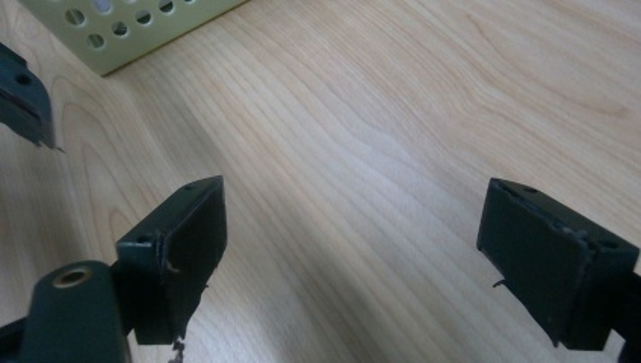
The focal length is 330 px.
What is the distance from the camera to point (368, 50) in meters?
0.19

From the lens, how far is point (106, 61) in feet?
0.65

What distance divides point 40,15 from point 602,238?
0.24 meters

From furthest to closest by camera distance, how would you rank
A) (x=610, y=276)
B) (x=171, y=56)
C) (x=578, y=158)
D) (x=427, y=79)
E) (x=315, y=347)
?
(x=171, y=56) → (x=427, y=79) → (x=578, y=158) → (x=315, y=347) → (x=610, y=276)

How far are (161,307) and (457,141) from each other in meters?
0.14

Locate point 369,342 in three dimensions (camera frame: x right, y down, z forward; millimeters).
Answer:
(19, 61, 124)

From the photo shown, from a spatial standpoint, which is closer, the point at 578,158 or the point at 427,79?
the point at 578,158

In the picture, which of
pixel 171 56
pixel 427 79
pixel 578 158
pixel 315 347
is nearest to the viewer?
pixel 315 347

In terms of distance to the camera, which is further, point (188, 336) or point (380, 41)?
point (380, 41)

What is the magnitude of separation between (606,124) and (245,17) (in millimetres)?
214

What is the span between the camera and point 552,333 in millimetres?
69

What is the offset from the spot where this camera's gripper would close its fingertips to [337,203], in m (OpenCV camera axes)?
(-0.001, 0.004, 0.039)

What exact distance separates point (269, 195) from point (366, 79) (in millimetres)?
85

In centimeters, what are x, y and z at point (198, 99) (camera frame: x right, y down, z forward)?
(-7.0, -4.7, 18.9)

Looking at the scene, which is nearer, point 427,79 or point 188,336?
point 188,336

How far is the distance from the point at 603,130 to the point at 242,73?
0.622 feet

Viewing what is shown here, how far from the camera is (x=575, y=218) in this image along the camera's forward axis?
0.07 m

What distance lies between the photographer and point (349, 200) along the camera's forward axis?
5.96 inches

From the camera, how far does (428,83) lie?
178mm

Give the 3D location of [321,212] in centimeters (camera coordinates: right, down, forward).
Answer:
(0.1, 1.4, 15.0)

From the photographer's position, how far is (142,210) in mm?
160

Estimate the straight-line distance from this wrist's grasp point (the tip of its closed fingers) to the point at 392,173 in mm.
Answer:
51

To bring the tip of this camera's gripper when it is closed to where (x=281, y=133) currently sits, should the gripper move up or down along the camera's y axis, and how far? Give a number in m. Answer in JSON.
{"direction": "up", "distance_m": 0.031}

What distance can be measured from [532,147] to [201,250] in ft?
0.50

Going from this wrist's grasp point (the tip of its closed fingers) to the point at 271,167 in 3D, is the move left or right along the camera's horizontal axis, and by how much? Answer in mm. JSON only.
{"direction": "left", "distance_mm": 33}

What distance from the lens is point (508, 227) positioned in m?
0.08

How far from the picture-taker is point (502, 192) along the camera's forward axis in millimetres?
83
